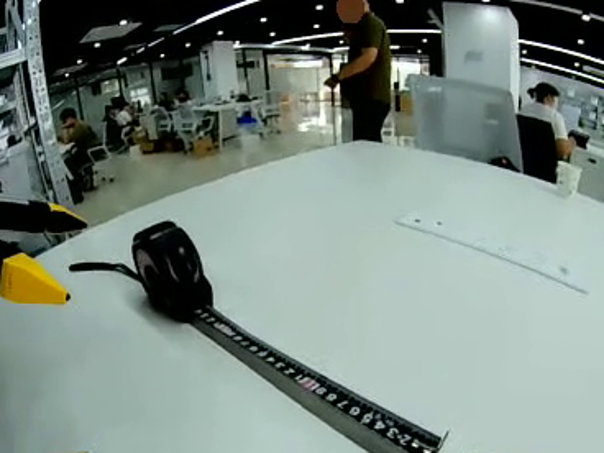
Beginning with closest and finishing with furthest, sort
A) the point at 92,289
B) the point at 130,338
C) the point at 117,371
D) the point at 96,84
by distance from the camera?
1. the point at 117,371
2. the point at 130,338
3. the point at 92,289
4. the point at 96,84

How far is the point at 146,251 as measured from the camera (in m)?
0.306

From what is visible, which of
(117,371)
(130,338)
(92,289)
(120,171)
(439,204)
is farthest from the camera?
(120,171)

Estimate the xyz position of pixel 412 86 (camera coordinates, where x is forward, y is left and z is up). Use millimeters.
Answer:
(1096, -381, 497)

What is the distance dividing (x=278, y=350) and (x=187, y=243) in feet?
0.419

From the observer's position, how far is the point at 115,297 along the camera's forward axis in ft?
1.164

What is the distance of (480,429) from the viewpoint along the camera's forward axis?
0.605 ft

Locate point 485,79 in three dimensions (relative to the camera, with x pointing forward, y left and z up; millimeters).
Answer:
(4145, -2572, 2190)

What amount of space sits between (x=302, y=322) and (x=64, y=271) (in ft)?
1.250

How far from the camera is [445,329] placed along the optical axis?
0.281m

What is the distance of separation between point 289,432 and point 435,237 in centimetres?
33.7

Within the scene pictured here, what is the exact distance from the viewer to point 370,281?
0.356 m

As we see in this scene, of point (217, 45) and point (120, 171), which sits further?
point (217, 45)

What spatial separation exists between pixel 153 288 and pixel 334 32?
6.326m

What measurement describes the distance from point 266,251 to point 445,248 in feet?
0.743

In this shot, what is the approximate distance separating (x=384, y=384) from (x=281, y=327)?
0.348 ft

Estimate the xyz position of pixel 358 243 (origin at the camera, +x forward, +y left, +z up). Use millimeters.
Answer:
(434, -71, -21)

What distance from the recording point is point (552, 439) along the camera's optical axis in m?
0.164

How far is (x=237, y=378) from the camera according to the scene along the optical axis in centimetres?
24.1

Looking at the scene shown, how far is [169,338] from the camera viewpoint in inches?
11.26

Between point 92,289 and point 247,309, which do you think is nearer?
point 247,309

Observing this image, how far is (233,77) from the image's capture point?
553.0cm

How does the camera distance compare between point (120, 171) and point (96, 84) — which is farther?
point (96, 84)
